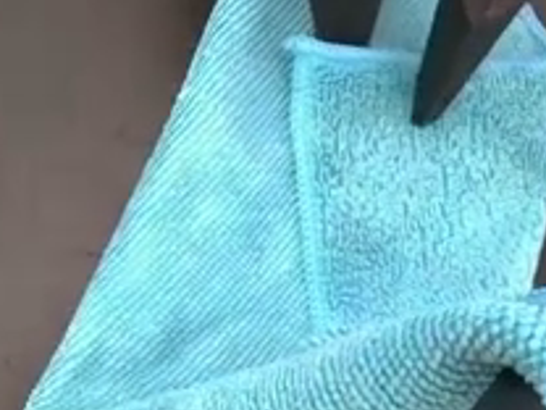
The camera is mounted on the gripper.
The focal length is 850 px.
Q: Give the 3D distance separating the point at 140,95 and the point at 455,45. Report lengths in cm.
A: 8.9 cm
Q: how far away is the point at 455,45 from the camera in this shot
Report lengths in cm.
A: 23.4 cm
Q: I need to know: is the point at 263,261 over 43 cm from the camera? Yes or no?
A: no
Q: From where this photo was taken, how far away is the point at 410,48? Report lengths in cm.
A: 26.7 cm
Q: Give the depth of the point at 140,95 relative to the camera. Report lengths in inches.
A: 10.0 in
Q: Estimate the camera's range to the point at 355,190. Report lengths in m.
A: 0.257 m
